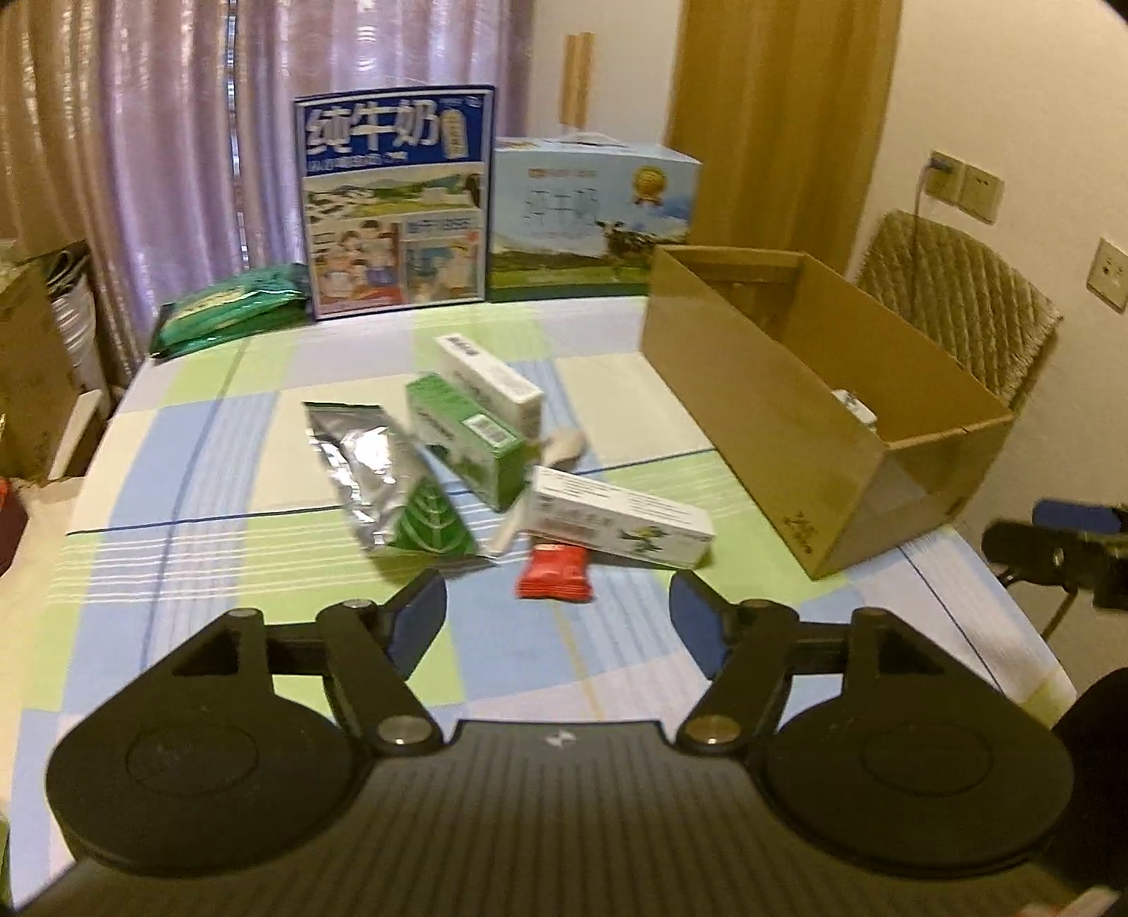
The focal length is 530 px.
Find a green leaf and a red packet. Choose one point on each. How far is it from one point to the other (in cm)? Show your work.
Green leaf: at (384, 480), depth: about 34.8 cm
Red packet: at (555, 574), depth: about 33.0 cm
Difference in the image plane: about 13.1 cm
Depth difference = 34.8 - 33.0 = 1.8 cm
Straight-line distance = sqrt(difference in the image plane^2 + depth difference^2) = sqrt(13.1^2 + 1.8^2) = 13.2 cm
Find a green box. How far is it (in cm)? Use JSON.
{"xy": [467, 441], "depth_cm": 37.4}
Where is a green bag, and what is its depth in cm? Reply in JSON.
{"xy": [233, 310], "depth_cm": 52.5}
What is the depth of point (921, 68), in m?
0.62
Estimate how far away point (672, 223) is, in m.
0.64
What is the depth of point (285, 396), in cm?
47.4
